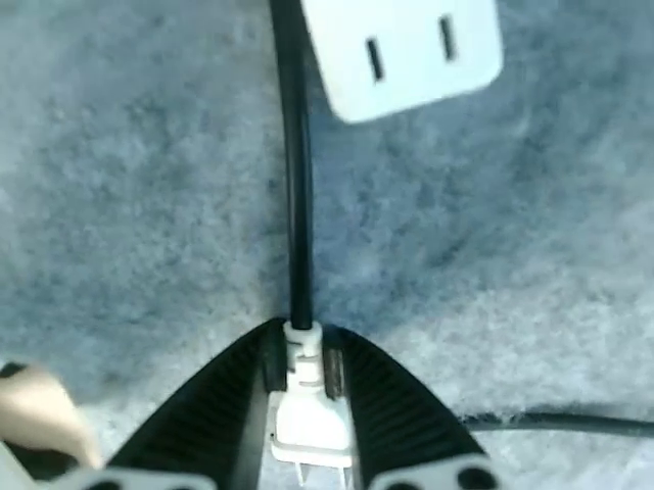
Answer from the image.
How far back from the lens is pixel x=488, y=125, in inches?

Approx. 4.0 in.

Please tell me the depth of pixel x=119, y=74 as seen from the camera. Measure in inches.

Approx. 3.7 in.

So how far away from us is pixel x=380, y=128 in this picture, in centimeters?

Approx. 10.0 cm.

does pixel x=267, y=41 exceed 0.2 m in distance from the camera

No.

